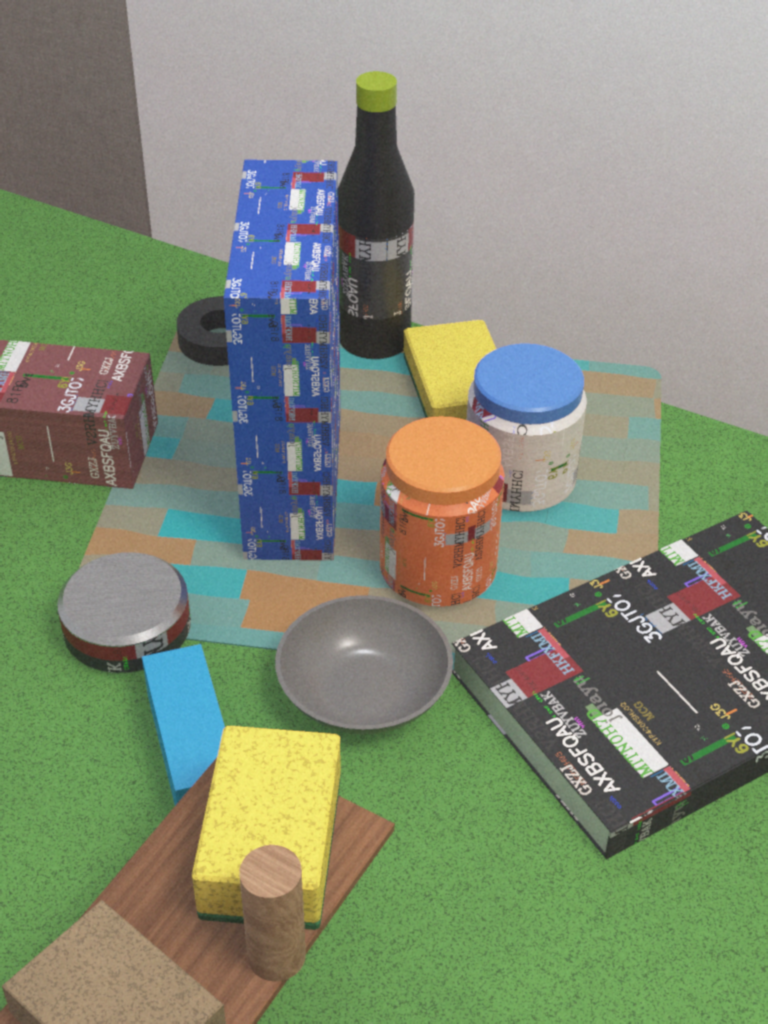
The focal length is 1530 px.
**Question:** Is the cylinder seen at <273, 912> farther from the camera than the can seen at <123, 611>? Yes or no?
**Answer:** no

**Question:** I'd like the distance from the camera to pixel <640, 587>.
**Answer:** 102.6 cm

**Question:** How far away does the bottle seen at <375, 228> sit from the point where this was shot?
**Answer:** 116.3 cm

